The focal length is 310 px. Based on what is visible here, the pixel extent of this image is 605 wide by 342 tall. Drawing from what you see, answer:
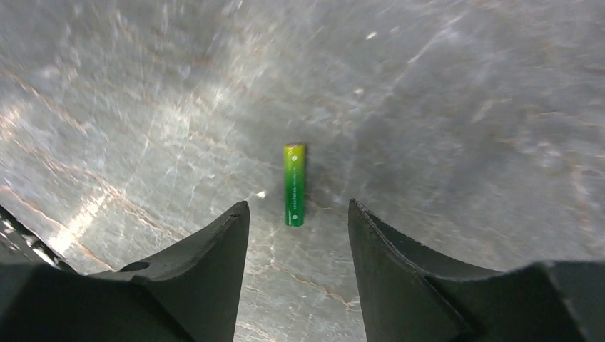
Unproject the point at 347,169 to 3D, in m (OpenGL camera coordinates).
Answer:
(0.025, 0.001, -0.162)

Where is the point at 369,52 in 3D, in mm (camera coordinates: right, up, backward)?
(33, 57, -147)

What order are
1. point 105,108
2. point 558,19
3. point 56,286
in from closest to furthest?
1. point 56,286
2. point 558,19
3. point 105,108

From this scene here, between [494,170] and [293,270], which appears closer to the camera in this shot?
[494,170]

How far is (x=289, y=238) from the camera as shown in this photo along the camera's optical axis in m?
0.17

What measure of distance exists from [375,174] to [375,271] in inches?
2.97

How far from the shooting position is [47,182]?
0.577ft

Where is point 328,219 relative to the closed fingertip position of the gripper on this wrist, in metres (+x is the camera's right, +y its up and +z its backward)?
(0.016, -0.009, -0.020)

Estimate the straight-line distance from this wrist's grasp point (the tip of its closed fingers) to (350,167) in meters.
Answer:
0.04

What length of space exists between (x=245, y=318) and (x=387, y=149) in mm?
133

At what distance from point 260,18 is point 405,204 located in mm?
119

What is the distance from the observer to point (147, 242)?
0.18 metres

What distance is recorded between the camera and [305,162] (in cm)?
16.2

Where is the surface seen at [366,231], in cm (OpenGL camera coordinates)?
(2.3, -2.1, -10.6)

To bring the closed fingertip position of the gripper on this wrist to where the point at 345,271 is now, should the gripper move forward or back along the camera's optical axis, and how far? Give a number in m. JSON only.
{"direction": "forward", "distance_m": 0.027}

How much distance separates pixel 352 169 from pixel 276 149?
4.1 cm

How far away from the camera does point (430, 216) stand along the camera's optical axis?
165mm

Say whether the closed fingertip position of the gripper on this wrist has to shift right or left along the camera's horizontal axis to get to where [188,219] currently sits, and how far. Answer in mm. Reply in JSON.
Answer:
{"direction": "left", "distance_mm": 63}

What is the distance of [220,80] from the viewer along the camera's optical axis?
15.5 cm

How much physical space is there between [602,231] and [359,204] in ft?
0.44

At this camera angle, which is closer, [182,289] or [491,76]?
[182,289]

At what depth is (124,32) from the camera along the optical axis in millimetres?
152

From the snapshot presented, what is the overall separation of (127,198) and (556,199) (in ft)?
0.76

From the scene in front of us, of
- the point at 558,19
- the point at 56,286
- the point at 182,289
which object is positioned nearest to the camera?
the point at 56,286

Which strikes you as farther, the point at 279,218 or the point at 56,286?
the point at 279,218

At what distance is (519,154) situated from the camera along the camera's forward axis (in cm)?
15.4

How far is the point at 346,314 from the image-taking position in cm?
18.4
